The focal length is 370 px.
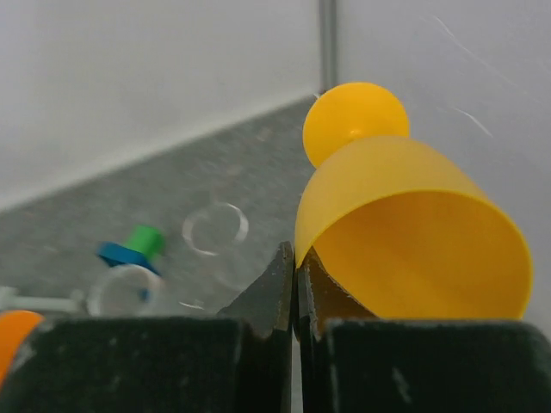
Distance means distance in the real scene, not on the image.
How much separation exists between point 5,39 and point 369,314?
2.118 feet

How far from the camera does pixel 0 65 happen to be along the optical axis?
55.1 cm

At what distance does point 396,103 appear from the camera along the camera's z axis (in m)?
0.243

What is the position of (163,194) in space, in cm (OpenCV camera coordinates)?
(-19.0, -2.0, 64.7)

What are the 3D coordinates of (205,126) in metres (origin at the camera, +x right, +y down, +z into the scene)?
(-0.134, -0.156, 0.732)

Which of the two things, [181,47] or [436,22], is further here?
[181,47]

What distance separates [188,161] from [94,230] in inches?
7.64

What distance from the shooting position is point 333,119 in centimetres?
24.5

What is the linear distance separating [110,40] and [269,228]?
371mm

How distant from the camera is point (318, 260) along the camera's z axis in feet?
0.396

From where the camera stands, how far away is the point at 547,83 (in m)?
0.320

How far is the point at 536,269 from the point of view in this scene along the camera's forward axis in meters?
0.416

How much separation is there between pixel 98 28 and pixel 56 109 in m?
0.153

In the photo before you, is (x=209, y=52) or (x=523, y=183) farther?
(x=209, y=52)

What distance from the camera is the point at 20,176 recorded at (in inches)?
26.75

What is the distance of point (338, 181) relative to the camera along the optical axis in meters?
0.128

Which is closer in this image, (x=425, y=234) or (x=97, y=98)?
(x=425, y=234)

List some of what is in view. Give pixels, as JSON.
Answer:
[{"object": "wine glass", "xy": [419, 249]}]
